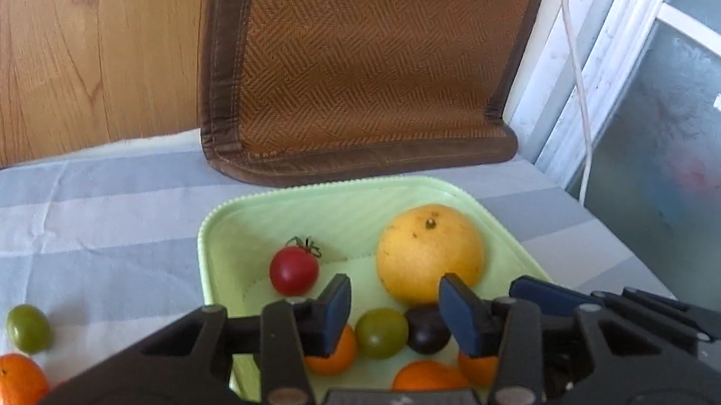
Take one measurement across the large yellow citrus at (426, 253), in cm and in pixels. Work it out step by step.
Real span ≈ 6.4 cm
Endpoints: (376, 273), (481, 233)
Span in pixels = √((481 - 376)² + (273 - 233)²) = 112 px
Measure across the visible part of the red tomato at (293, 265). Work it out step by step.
Real span ≈ 2.7 cm
Endpoints: (278, 250), (313, 285)
Span in pixels = √((313 - 278)² + (285 - 250)²) = 49 px
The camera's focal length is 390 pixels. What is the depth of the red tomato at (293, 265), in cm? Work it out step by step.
Distance = focal length · real span / span in pixels = 390 · 2.7 / 49 = 21.5 cm
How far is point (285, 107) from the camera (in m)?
0.35
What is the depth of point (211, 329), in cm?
7.9
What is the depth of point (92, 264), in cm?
18.1
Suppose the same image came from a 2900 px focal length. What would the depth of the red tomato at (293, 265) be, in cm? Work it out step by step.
Distance = focal length · real span / span in pixels = 2900 · 2.7 / 49 = 159.8 cm
